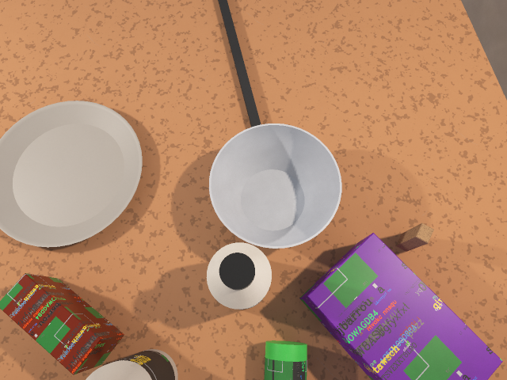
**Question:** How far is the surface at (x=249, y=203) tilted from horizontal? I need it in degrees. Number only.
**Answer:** 0

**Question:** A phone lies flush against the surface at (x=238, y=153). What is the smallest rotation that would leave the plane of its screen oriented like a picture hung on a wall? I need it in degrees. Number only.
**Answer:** 24

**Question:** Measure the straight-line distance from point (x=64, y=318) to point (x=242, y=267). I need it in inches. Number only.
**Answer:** 7.4

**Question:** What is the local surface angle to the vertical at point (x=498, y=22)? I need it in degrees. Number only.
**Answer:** 0

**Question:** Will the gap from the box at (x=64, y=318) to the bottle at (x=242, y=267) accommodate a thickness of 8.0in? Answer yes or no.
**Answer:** No.

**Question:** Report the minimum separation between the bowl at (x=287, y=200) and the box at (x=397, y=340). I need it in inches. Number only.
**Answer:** 1.4

